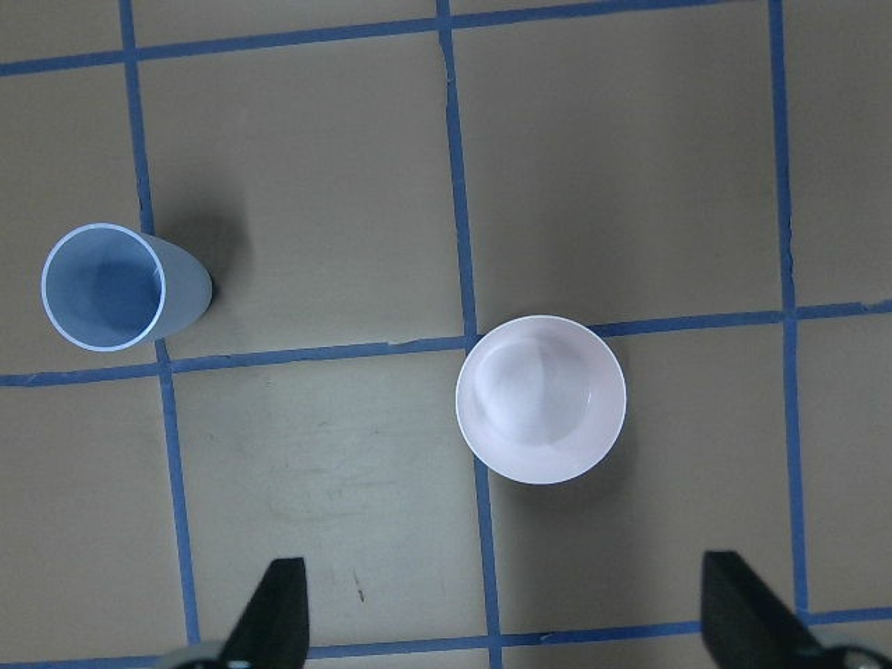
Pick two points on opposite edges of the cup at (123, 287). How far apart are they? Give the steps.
Real span ~ 11.0 cm
Endpoints: (42, 287), (211, 287)
Span in pixels = 211 - 42 = 169 px
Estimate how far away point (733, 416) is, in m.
0.496
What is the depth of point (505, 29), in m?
0.482
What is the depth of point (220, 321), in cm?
50.3
